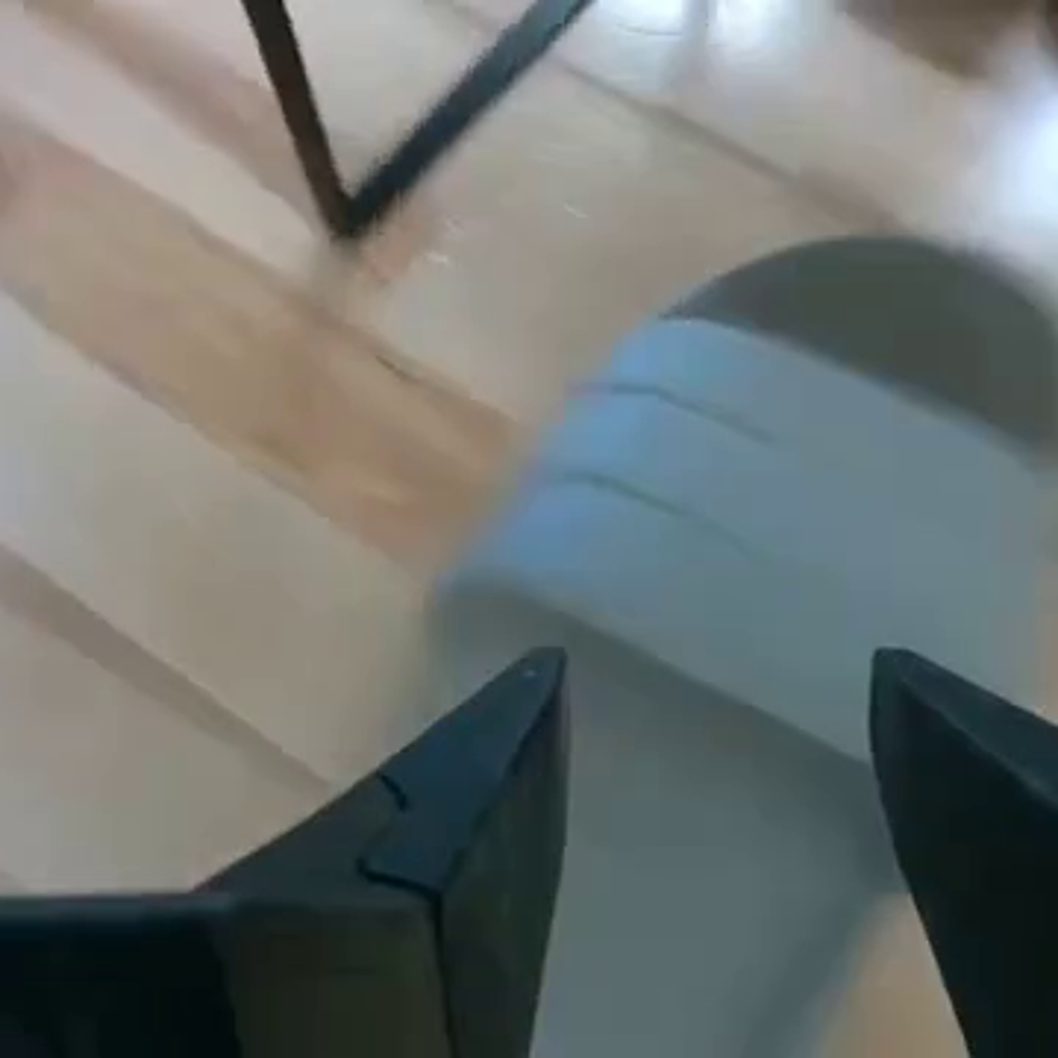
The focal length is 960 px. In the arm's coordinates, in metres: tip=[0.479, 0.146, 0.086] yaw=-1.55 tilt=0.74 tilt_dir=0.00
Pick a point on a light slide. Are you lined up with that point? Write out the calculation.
Light slide: pixel (747, 512)
Going straight down, the gripper lands at: (702, 769)
Offset right in the picture ≈ 0.010 m
Offset up in the picture ≈ 0.050 m
Picture right, in the arm's axes = (cos(yaw), sin(yaw)) = (cos(-1.55), sin(-1.55)) = (0.021, -1.000)
Picture up, in the arm's axes = (-sin(yaw), cos(yaw)) = (1.000, 0.021)
Move = offset right · picture right + offset up · picture up = 0.010 · (0.021, -1.000) + 0.050 · (1.000, 0.021) = (0.050, -0.009) m
Target = tip + move = (0.479, 0.146) + (0.050, -0.009) = (0.529, 0.137) m
Length of the move = √(0.050² + (-0.009)²) = 0.051 m
Lined up (within 0.02 m)? 0.051 ≥ 0.02, so no
